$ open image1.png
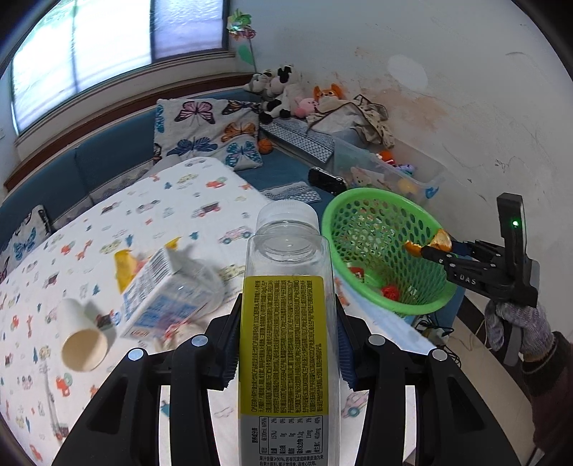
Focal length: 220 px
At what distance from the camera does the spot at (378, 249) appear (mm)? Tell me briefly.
About 510 millimetres.

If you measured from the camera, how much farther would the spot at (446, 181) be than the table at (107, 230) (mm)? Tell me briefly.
Just about 401 millimetres.

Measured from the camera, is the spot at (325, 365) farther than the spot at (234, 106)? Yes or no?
no

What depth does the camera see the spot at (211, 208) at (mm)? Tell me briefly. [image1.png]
About 377 millimetres.

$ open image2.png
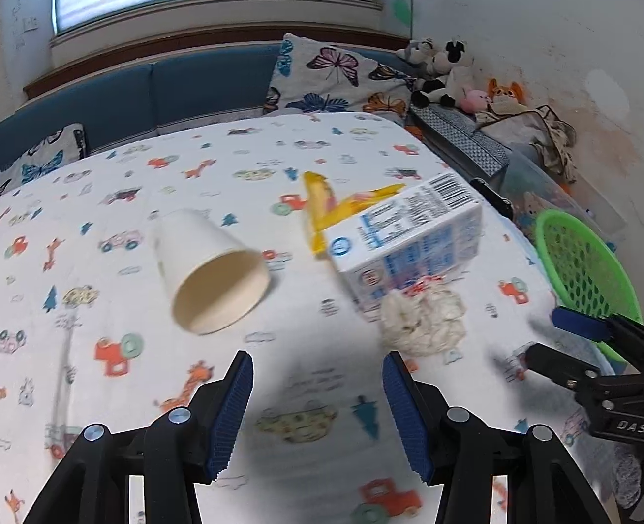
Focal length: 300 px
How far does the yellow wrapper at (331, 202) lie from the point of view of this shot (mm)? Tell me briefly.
Depth: 271 millimetres.

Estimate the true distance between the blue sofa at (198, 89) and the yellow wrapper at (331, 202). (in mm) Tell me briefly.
Approximately 1032 millimetres.

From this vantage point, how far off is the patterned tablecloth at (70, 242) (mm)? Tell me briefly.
I'd estimate 255 millimetres.

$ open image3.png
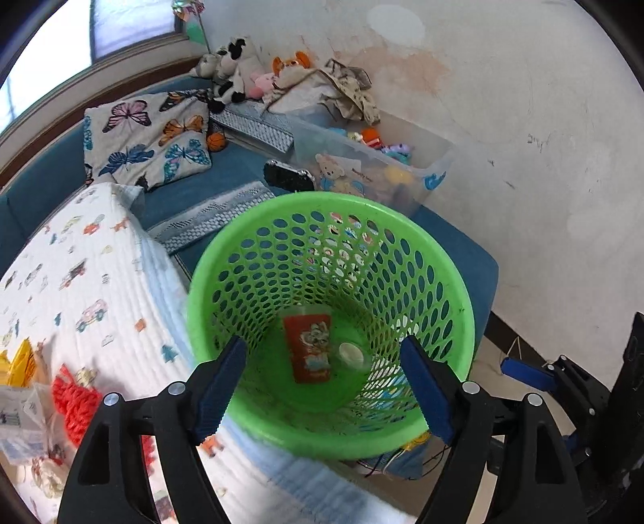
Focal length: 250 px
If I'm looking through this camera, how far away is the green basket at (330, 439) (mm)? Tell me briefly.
149 millimetres.

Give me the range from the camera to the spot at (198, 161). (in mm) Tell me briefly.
That's 807 millimetres.

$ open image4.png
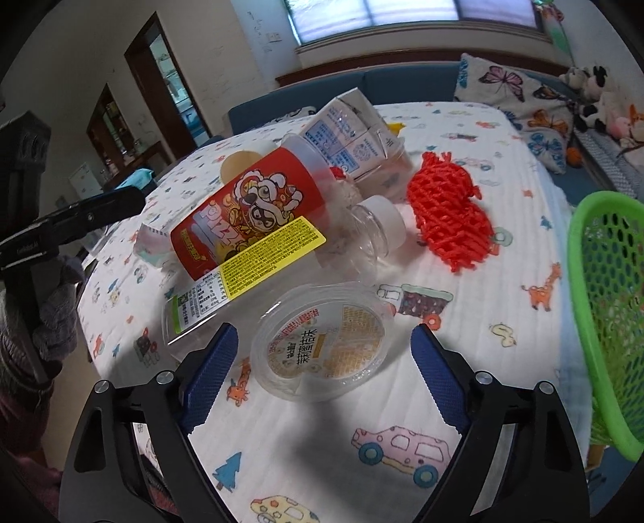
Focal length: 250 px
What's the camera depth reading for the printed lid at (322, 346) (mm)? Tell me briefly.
About 109 millimetres.

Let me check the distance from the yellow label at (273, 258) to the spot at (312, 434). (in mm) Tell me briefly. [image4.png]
I get 100 millimetres.

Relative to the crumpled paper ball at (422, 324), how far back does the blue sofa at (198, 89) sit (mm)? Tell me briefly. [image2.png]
Looks like 761 millimetres.

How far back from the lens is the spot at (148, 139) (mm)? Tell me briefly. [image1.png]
Looks like 894 millimetres.

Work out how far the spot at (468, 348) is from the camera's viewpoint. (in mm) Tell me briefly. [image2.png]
The depth is 222 millimetres.

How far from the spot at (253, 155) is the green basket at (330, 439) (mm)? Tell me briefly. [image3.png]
Best guess: 1007 millimetres.

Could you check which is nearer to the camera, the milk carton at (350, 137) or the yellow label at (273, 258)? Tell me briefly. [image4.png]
The yellow label, by the look of it.

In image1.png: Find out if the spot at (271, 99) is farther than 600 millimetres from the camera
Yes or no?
yes

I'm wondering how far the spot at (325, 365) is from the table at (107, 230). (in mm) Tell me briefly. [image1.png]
Around 452 millimetres.

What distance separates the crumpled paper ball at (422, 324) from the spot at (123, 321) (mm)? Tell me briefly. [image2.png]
Roughly 230 millimetres.

